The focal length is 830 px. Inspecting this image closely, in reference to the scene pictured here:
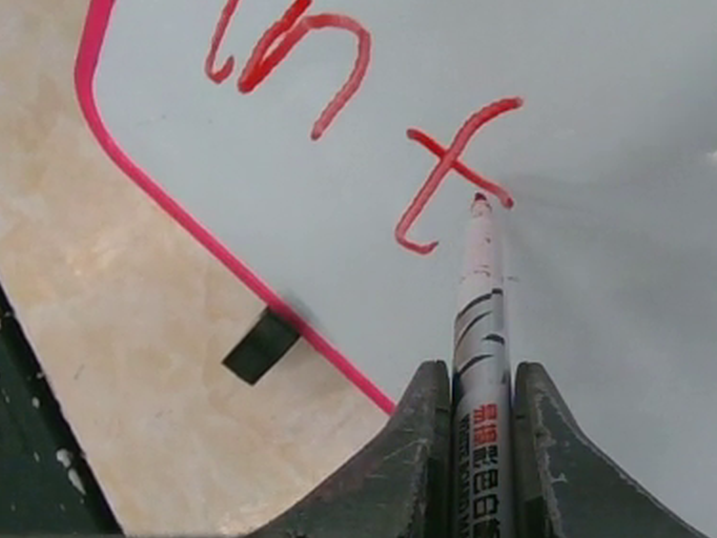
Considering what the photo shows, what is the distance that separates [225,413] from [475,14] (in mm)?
191

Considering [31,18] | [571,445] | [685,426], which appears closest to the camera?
[571,445]

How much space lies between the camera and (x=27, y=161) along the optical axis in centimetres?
31.1

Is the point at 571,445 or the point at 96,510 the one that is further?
the point at 96,510

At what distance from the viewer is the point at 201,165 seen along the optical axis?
0.253 meters

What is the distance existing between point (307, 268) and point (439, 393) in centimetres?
13.7

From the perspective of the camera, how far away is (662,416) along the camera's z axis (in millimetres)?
204

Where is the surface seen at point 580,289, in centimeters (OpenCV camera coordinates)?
(5.5, 0.5, 19.6)

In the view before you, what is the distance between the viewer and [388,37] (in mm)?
187

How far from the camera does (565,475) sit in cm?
8.9

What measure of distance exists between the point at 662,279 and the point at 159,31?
0.145 meters

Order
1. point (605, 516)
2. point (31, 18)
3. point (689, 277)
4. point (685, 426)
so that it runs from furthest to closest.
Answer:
1. point (31, 18)
2. point (685, 426)
3. point (689, 277)
4. point (605, 516)

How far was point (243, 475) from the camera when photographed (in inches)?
12.35

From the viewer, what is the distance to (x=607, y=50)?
0.155 meters

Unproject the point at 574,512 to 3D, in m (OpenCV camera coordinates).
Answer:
(0.021, 0.024, 0.079)

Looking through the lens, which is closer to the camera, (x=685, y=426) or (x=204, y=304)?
(x=685, y=426)

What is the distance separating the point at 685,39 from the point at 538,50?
0.031m

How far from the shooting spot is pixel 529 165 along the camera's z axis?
18.3cm

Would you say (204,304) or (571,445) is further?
(204,304)

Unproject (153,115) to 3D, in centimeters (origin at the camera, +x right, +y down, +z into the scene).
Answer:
(-5.7, -4.4, 25.1)

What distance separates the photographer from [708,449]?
0.201 metres

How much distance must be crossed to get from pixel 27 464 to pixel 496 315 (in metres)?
0.233

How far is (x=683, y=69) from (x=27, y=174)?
9.39 inches
